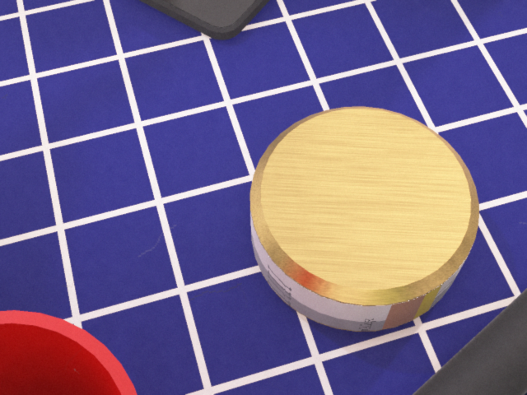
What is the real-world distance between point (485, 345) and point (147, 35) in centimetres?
21.2

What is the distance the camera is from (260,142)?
1.038 ft

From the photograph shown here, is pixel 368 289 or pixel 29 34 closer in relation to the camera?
pixel 368 289

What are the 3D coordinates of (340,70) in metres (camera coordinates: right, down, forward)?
(0.036, -0.060, 0.337)

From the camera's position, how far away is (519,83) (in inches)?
13.07

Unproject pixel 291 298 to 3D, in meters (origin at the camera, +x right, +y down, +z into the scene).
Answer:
(0.011, 0.037, 0.265)

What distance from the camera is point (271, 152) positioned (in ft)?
0.894

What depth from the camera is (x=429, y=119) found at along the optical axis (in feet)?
1.057

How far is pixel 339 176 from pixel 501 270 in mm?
78

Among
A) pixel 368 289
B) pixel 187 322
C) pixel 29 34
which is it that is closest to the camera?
pixel 368 289

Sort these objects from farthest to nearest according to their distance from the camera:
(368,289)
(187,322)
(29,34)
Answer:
(29,34) > (187,322) > (368,289)

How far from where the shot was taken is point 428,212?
25.8 centimetres

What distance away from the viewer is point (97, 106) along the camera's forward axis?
32.7 centimetres

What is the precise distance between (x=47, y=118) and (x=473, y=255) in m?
0.195

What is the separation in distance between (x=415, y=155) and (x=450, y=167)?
0.045ft

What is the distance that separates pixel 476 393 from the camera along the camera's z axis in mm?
235

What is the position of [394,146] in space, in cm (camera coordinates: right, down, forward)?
(5.0, -2.0, 27.3)

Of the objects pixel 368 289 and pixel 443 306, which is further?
pixel 443 306

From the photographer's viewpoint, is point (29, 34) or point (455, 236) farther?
point (29, 34)

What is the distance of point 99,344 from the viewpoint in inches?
6.14

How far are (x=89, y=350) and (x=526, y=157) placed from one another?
224 mm

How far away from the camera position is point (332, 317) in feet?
0.855

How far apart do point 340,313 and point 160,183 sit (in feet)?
0.328
